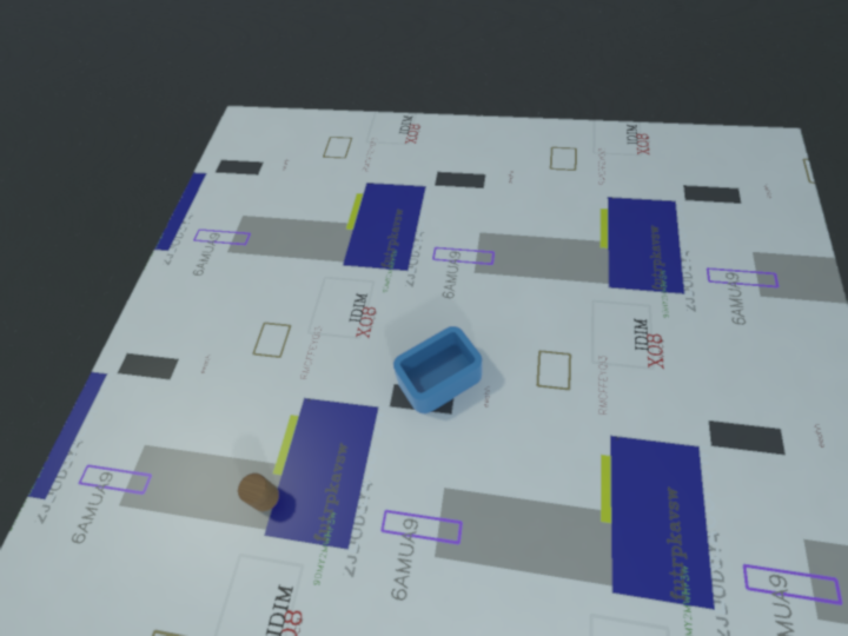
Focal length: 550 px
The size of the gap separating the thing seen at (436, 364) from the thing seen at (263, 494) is 0.141 metres.
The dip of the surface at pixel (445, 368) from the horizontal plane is 0 degrees.
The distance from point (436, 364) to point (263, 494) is 0.193 metres.
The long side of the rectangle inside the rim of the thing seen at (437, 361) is 0.062 metres.
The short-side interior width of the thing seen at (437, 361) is 0.038 metres.
